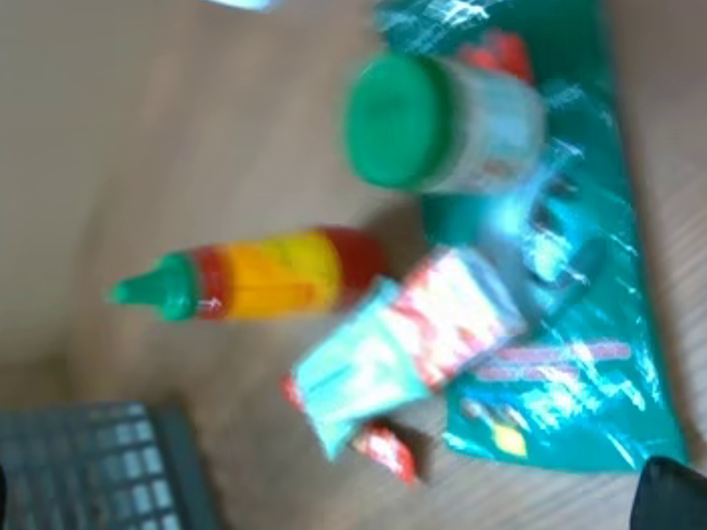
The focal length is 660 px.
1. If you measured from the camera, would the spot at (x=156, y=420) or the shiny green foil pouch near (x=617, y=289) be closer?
the shiny green foil pouch near (x=617, y=289)
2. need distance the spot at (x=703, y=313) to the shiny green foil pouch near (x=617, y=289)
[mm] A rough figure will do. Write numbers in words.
thirty-seven millimetres
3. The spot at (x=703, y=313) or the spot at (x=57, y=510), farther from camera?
the spot at (x=57, y=510)
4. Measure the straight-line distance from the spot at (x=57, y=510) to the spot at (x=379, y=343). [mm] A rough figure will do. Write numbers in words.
three hundred seventy-six millimetres
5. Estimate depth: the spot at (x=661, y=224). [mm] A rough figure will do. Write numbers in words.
three hundred ten millimetres
